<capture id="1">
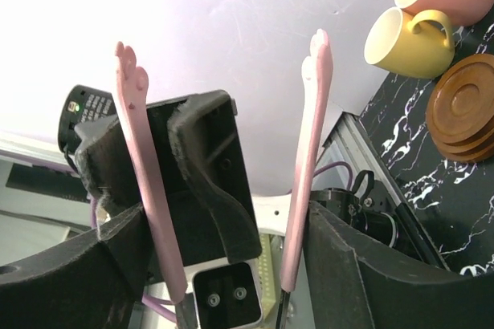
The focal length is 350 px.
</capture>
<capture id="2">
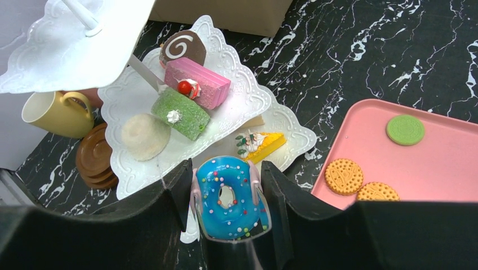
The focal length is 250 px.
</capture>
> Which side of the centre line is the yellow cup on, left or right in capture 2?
Left
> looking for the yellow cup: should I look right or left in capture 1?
Right
